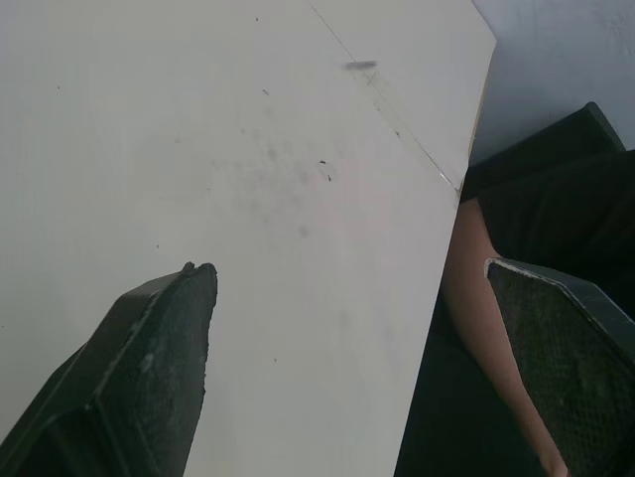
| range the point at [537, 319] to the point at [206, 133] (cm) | 18.9 |
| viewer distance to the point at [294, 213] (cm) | 24.3 |
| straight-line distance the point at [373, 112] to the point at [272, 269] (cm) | 19.5 |
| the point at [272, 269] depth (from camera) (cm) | 21.7 |
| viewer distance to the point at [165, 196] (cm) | 18.9 |
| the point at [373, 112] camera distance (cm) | 34.5 |
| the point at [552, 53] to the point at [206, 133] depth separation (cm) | 41.4 |
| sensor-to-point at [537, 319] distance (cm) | 8.0 |
